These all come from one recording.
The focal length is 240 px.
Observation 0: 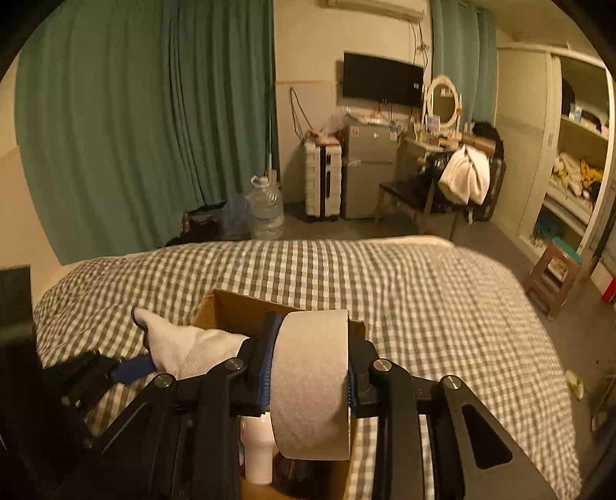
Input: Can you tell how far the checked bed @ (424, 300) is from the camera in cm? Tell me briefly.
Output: About 40.4 cm from the camera.
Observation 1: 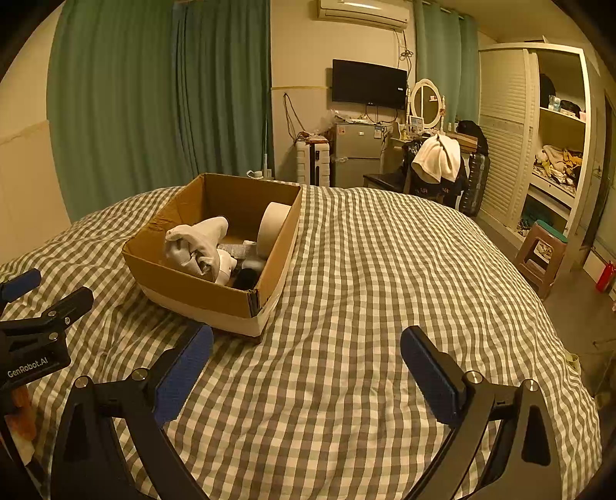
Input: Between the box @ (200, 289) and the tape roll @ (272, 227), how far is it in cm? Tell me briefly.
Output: approx 12.6 cm
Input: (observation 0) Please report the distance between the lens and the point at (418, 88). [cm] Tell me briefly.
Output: About 156.4 cm.
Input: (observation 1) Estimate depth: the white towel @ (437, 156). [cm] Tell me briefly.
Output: Its depth is about 105.4 cm.
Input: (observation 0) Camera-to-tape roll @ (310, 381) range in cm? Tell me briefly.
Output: 7.6 cm.
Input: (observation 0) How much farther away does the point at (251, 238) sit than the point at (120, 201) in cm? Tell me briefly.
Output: About 68.8 cm further away.
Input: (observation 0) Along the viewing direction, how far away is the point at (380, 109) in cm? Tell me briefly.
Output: It's 174.9 cm away.
